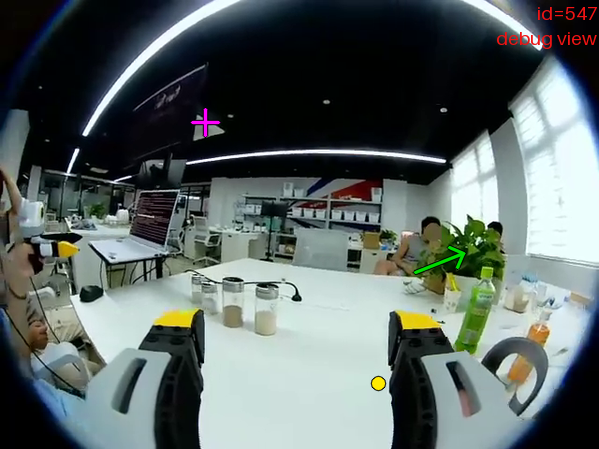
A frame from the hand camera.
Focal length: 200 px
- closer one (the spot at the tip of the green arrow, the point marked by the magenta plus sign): The spot at the tip of the green arrow
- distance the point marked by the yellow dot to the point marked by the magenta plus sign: 3.5 m
